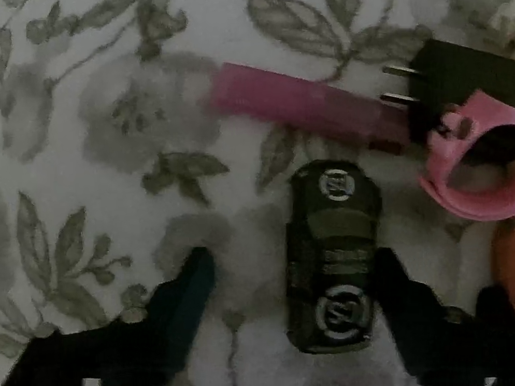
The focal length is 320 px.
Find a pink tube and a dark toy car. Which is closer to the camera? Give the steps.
Pink tube: at (291, 100), depth ≈ 12.0 cm
Dark toy car: at (333, 256), depth ≈ 9.9 cm
Depths: 9.9 < 12.0
Answer: dark toy car
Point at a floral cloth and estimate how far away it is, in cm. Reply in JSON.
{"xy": [125, 33], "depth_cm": 13.1}
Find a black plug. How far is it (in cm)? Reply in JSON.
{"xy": [472, 74], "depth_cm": 10.4}
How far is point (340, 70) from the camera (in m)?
0.131
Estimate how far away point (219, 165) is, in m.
0.124
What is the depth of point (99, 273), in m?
0.117
